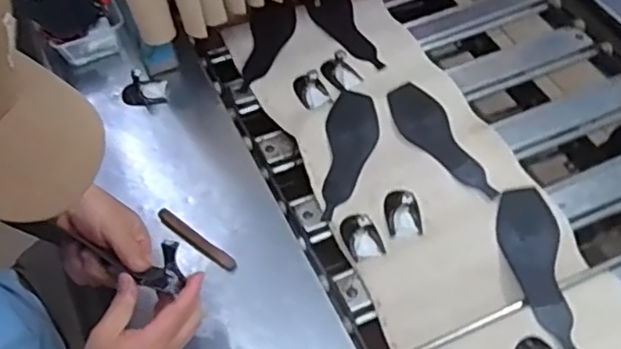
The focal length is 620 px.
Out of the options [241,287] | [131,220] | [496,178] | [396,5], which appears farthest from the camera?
[396,5]

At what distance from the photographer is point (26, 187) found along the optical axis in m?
0.415

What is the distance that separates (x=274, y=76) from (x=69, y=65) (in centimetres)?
34.2

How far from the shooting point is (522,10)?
1141mm

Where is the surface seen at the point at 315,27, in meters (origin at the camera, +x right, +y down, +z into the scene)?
(0.009, -0.257, 1.098)

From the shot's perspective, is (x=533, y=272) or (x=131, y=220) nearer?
(x=131, y=220)

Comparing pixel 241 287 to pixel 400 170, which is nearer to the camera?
pixel 241 287

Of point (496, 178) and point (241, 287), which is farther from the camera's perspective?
point (496, 178)

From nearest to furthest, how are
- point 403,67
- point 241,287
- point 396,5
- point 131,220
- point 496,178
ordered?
1. point 131,220
2. point 241,287
3. point 496,178
4. point 403,67
5. point 396,5

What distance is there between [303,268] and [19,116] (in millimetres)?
465

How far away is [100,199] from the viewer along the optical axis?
27.35 inches

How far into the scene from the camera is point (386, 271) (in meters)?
0.817

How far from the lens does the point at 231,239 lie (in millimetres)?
812

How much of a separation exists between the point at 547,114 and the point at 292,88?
401 millimetres

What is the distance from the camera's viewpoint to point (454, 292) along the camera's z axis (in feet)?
2.640

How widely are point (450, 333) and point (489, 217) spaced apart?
0.601ft

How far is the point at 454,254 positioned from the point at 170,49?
535 millimetres

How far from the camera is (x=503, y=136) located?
95.4cm

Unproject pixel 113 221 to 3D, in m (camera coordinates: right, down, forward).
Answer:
(-0.213, 0.051, 0.667)

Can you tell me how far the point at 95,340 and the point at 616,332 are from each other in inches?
23.71

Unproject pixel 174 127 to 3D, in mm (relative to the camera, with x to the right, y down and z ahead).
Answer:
(-212, -74, 967)

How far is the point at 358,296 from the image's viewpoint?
2.596 ft

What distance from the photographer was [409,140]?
94.4 centimetres
